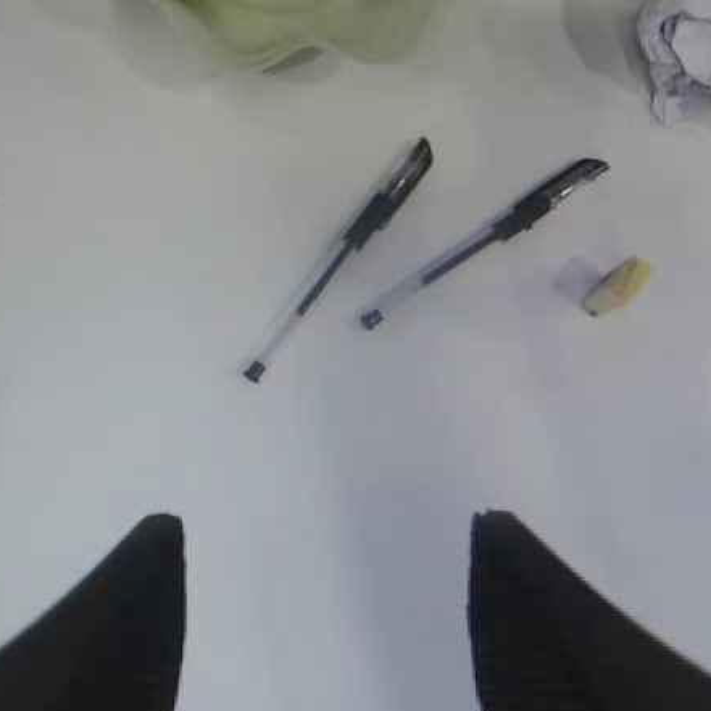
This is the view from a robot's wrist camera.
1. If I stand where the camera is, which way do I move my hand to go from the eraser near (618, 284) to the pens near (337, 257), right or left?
left
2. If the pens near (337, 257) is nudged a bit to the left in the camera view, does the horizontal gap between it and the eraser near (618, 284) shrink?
no
